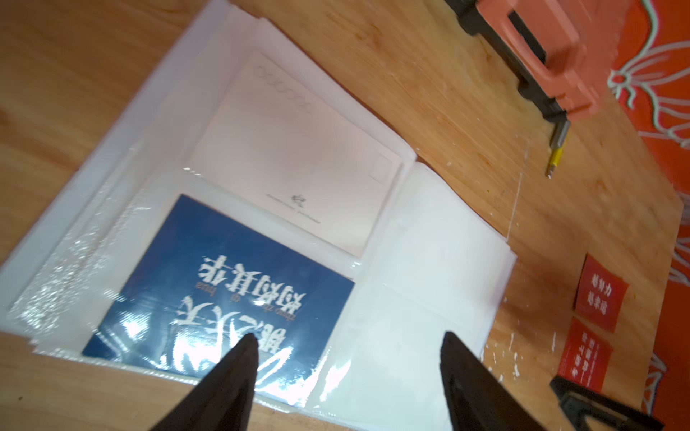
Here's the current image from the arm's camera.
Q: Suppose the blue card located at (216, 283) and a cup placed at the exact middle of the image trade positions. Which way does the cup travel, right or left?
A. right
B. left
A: B
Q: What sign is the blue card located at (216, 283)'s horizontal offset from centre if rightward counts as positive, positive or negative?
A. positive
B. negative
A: B
